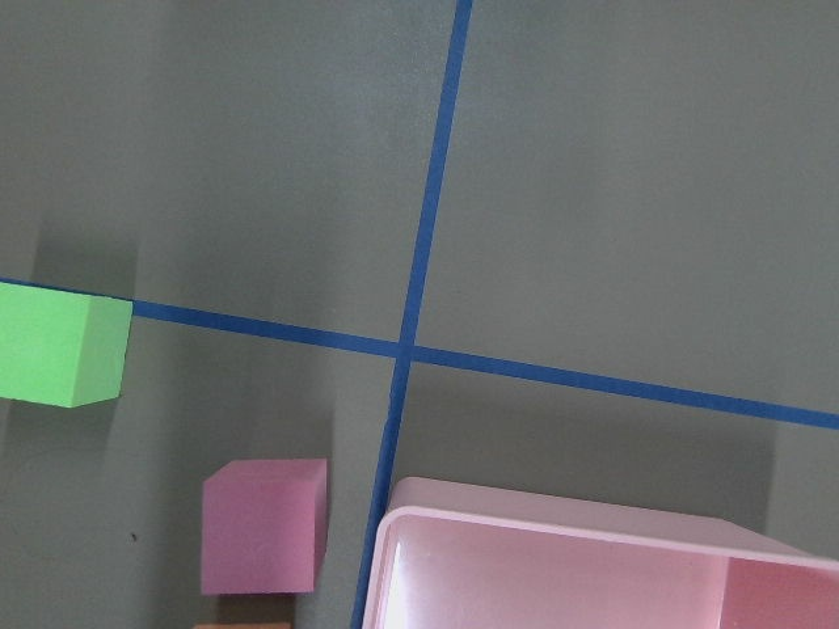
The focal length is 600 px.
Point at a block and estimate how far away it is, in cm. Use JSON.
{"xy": [264, 530], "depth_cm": 31.9}
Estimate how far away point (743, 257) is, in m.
0.406
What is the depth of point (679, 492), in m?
0.401
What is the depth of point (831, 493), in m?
0.407
